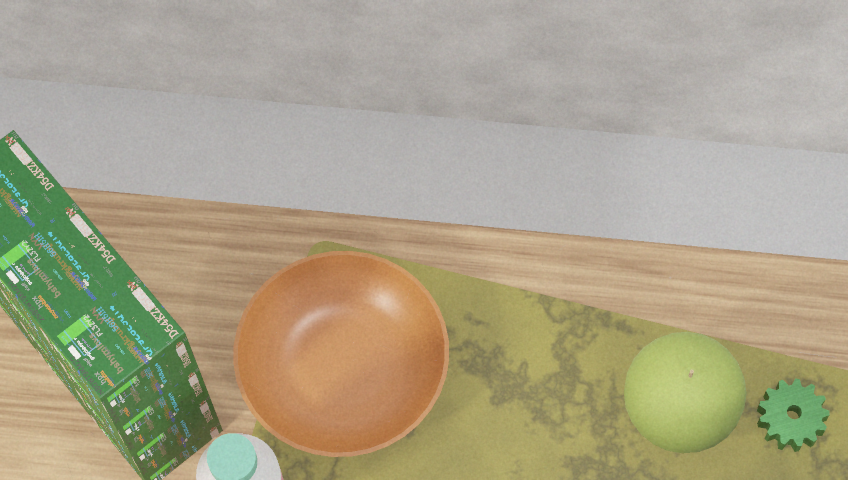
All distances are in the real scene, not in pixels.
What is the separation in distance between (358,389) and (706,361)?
239mm

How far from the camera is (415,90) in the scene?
2.154 m

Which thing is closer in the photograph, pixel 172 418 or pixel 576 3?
pixel 172 418

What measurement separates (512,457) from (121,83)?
2.933ft

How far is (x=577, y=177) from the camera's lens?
2182 millimetres

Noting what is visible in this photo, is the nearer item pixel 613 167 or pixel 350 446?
pixel 350 446

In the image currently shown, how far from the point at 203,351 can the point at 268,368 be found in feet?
0.164

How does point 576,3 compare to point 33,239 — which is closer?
point 33,239

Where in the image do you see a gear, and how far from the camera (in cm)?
[797, 404], 145.5 cm

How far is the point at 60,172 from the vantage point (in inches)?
86.36

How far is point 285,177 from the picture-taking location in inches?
86.12

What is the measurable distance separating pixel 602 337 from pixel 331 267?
0.192 meters

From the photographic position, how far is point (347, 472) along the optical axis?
1459mm

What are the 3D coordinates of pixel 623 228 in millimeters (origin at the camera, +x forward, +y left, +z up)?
(2161, -199, 11)

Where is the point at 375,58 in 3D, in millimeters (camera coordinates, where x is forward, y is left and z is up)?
(2094, 47, 175)

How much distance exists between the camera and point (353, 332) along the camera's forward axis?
1.489 m

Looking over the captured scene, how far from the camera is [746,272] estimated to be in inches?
59.23

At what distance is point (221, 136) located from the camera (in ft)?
7.233
